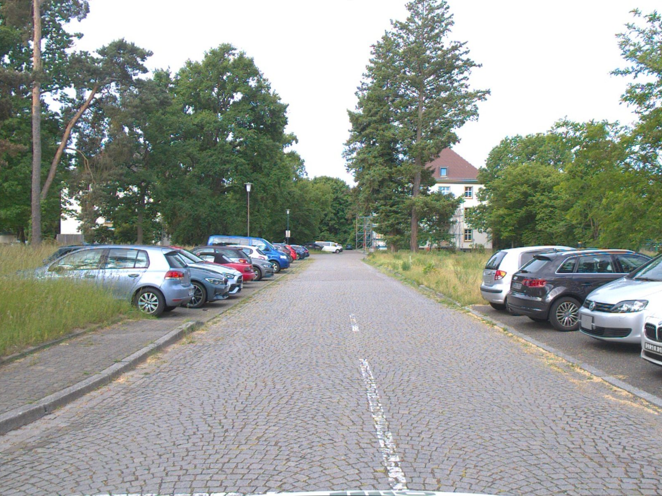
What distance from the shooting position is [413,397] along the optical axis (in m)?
6.89

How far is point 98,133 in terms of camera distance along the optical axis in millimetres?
61976

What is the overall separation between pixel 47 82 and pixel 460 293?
1224cm

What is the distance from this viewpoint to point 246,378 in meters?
8.05

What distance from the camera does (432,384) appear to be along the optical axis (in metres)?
7.50

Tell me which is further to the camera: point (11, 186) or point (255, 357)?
point (11, 186)

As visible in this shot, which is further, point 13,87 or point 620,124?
point 620,124

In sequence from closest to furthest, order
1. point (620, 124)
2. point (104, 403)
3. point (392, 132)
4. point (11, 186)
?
point (104, 403) < point (620, 124) < point (11, 186) < point (392, 132)

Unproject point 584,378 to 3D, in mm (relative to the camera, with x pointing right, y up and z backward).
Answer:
(3213, -1586, -8422)

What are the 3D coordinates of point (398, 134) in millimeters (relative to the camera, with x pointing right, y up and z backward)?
(7733, 12411, -76763)

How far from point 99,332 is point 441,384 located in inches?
245

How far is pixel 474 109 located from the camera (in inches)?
2889

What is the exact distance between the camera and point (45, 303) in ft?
34.4

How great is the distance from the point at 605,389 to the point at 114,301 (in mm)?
9122

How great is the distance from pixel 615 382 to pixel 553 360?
1596 millimetres

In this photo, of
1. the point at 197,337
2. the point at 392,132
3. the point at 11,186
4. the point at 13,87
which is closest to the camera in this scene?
the point at 197,337

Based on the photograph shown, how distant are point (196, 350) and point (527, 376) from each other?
5.08 m

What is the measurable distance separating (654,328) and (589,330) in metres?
2.49

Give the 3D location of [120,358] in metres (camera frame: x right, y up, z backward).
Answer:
(-2.84, -1.41, -9.08)

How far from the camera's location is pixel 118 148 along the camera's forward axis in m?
60.7

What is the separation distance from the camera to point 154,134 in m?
73.4

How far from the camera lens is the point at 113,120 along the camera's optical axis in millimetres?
60593

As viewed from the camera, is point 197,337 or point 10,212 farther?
point 10,212
